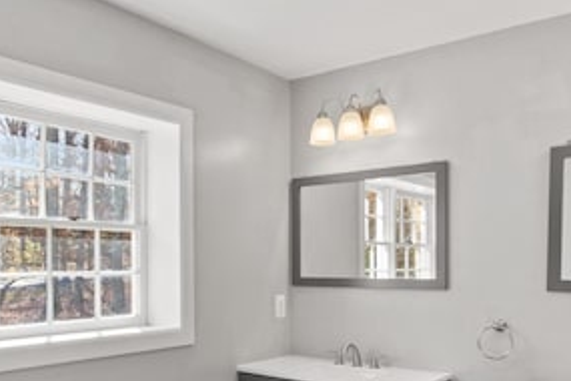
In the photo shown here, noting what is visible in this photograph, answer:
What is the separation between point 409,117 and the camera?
10.7 feet

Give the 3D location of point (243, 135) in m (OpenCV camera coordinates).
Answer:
(-0.24, -0.29, 3.33)

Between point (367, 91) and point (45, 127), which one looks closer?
point (45, 127)

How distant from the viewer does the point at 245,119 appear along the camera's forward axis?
11.0 feet

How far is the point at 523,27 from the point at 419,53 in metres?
0.49

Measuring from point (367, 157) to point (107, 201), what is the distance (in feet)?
4.62

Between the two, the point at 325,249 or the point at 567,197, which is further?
the point at 325,249

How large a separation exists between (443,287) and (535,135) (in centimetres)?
81

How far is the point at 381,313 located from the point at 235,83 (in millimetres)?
1440

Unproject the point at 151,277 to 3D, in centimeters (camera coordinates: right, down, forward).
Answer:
(-66, 43, 293)

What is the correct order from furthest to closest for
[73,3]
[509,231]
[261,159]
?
1. [261,159]
2. [509,231]
3. [73,3]

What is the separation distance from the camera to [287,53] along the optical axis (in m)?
3.26

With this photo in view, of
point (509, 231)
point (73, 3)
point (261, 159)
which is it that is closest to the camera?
point (73, 3)

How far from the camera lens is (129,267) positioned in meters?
2.90

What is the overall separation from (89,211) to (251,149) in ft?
3.31

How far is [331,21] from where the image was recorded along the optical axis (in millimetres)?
2867

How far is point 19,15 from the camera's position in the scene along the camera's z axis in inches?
89.3

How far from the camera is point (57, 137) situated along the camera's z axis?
2609mm

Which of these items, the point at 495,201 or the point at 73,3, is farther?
the point at 495,201

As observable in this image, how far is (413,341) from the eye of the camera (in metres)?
3.12

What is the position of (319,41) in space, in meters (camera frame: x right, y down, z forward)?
(0.15, -0.72, 3.10)

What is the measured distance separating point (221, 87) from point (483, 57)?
1278 millimetres

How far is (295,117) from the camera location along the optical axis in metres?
3.69
